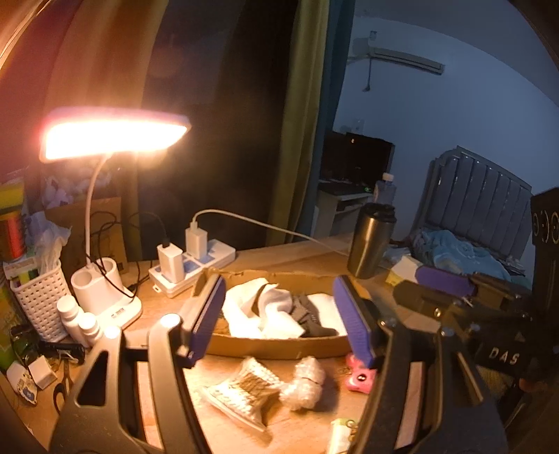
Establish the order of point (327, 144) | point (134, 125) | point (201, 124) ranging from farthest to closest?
1. point (327, 144)
2. point (201, 124)
3. point (134, 125)

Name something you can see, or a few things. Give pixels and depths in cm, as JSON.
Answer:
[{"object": "lit desk lamp", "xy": [111, 136], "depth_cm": 11.9}, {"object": "pink plush toy", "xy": [360, 375], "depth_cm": 21.6}, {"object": "dark grey sock", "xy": [310, 317], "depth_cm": 29.9}, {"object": "white knitted packet", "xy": [248, 387], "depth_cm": 18.7}, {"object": "low cardboard box", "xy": [280, 344], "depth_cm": 22.7}, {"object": "crumpled white cloth", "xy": [265, 310], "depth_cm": 27.7}]

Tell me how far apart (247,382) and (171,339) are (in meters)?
0.18

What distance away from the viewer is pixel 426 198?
1706 millimetres

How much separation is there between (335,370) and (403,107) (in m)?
2.23

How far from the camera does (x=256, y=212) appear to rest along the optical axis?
102.9 centimetres

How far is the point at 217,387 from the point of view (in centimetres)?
18.2

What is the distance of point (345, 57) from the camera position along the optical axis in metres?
1.24

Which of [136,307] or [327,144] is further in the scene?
[327,144]

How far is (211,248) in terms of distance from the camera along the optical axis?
458 mm

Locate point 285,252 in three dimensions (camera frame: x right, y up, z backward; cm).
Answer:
(1.9, -6.9, -54.2)

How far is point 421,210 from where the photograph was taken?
1769 mm

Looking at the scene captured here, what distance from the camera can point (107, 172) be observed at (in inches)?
12.46

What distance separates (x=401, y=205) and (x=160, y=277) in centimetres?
214.6

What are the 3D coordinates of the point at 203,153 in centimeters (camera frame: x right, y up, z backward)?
(-27.2, 26.4, -71.8)

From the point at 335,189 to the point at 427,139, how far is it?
124.7 cm

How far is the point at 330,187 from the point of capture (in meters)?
1.37

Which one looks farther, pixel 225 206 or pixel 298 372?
pixel 225 206
